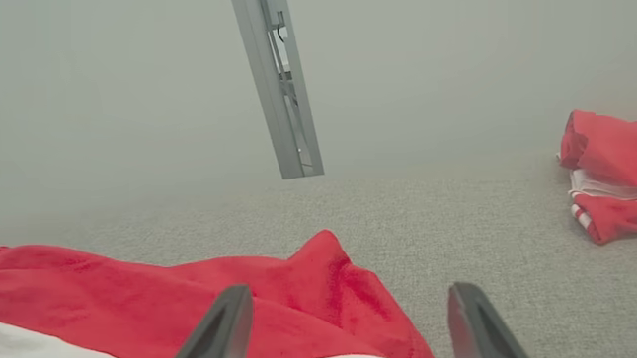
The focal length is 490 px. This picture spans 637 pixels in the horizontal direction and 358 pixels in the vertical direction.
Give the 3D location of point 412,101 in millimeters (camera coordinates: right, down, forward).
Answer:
(139, -114, 742)

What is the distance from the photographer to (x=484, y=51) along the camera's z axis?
2.277ft

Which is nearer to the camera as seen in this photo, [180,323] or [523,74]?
[180,323]

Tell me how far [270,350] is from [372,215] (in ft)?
0.622

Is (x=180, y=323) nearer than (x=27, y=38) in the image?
Yes

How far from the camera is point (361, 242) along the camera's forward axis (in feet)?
1.102

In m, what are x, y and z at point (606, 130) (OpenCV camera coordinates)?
(0.207, -0.035, 0.347)

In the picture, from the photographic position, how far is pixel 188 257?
36.8 centimetres

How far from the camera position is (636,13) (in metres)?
0.635

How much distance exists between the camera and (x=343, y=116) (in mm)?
777

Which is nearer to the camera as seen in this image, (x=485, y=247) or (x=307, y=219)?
(x=485, y=247)

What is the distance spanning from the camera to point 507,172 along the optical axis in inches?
16.29

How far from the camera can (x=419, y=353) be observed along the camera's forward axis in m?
0.203

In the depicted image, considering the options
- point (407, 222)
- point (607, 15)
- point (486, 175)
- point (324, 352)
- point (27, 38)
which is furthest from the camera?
point (27, 38)

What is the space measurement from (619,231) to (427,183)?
0.546 ft

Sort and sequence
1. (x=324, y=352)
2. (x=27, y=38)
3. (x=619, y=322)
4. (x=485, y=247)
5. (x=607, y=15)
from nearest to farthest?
(x=324, y=352), (x=619, y=322), (x=485, y=247), (x=607, y=15), (x=27, y=38)

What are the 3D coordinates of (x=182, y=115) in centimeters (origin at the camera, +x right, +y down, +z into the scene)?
(-21.7, -9.8, 81.5)

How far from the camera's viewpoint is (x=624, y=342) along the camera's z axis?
0.207 m

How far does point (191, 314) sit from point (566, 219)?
24.2 cm

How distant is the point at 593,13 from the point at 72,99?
782mm

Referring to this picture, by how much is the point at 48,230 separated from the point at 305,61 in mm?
422

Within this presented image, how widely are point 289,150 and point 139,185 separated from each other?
0.282 m

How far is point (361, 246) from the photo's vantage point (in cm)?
33.0
